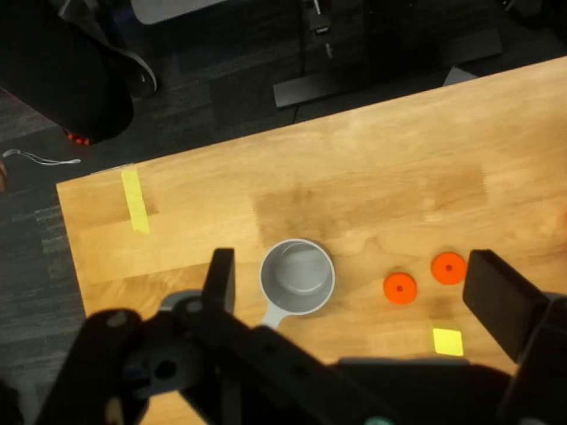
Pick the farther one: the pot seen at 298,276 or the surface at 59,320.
the surface at 59,320
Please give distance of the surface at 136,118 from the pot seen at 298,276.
103.4cm
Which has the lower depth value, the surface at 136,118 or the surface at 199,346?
the surface at 199,346
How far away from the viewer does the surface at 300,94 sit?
122.2cm
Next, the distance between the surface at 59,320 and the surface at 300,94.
112.0cm
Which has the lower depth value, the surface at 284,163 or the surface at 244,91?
the surface at 284,163
